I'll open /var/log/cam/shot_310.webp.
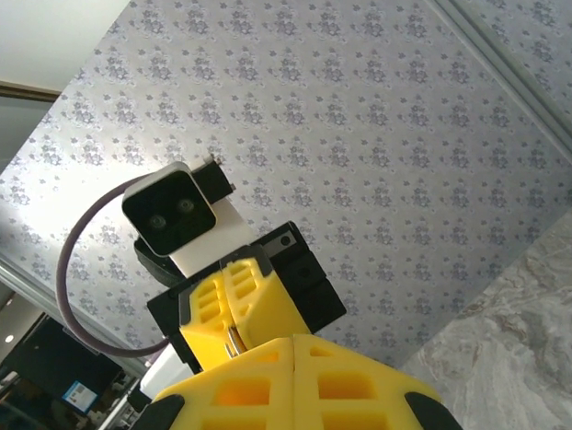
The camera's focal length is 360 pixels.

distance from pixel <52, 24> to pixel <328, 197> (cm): 227
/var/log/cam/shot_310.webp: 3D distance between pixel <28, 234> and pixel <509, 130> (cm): 107
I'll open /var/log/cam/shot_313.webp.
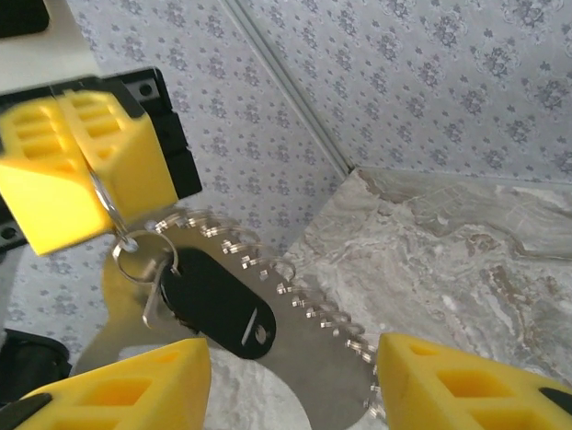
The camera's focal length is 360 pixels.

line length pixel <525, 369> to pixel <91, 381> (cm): 53
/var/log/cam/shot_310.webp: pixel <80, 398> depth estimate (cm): 88
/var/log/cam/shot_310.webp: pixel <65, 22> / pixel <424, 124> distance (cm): 237
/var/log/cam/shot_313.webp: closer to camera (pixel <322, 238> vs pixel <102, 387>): pixel <102, 387>
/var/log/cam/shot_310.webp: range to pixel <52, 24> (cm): 212
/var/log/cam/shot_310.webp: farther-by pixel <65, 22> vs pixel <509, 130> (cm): 141
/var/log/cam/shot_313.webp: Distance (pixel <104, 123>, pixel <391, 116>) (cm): 72
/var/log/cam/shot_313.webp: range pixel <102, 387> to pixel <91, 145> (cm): 7
